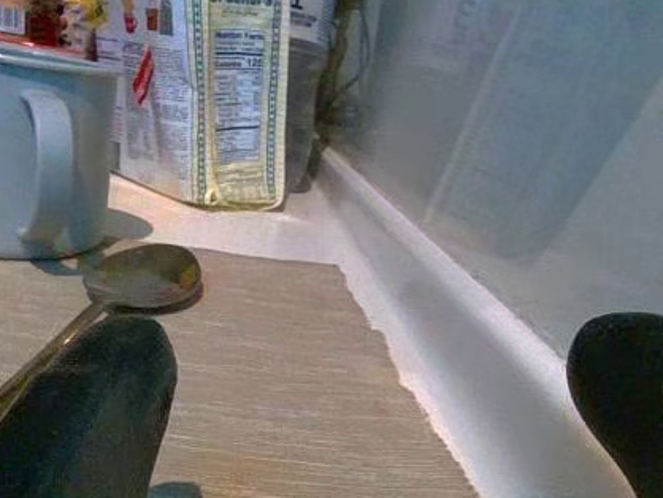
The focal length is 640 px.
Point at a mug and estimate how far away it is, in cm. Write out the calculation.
Pixel: (11, 148)
Edge pixels: (10, 43), (10, 257)
Span in the image = 257 - 43 = 214 px
True span ≈ 8.1 cm
Depth = focal length · true span / span in the image = 640 · 8.1 / 214 = 24.2 cm
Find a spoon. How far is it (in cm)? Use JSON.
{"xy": [149, 278], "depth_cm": 25.1}
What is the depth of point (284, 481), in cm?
15.1
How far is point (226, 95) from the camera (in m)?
0.407
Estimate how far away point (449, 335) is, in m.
0.213
